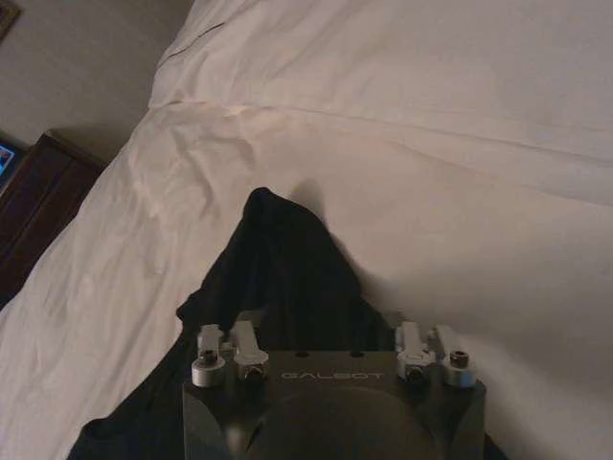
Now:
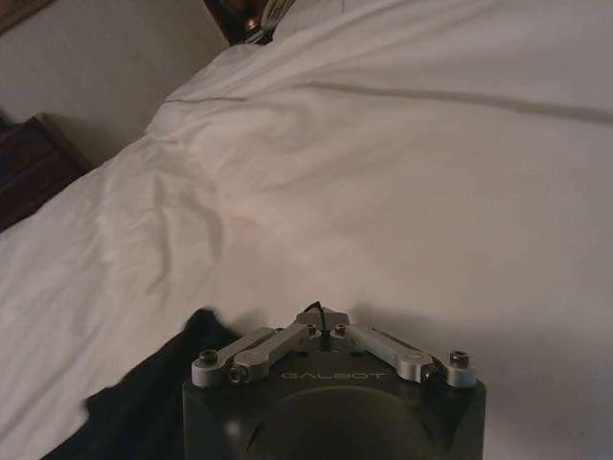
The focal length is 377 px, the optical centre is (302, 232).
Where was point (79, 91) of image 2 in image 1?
[75, 98]
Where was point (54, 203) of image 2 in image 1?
[90, 198]
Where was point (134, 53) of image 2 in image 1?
[112, 42]
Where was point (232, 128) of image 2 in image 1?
[230, 44]
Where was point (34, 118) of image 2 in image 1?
[45, 136]
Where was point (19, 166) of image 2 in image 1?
[48, 184]
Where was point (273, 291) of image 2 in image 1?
[316, 162]
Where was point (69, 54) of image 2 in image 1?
[53, 63]
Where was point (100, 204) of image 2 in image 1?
[130, 179]
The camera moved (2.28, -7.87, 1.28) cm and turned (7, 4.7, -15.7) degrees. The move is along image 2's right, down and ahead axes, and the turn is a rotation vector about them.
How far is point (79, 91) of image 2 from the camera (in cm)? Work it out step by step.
Same point in image 1: (75, 98)
Lens distortion: small
Without the rotation = (75, 98) rotated by (-7, -4.7, 15.7) degrees = (82, 82)
Parallax in y = 82 - 91 = -9 px, too small to triangulate
Depth by eye: about 289.4 cm
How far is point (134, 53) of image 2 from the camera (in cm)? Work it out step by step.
Same point in image 1: (112, 42)
Lens distortion: small
Without the rotation = (112, 42) rotated by (-7, -4.7, 15.7) degrees = (137, 44)
Parallax in y = 44 - 53 = -9 px, too small to triangulate
Depth by eye: about 298.3 cm
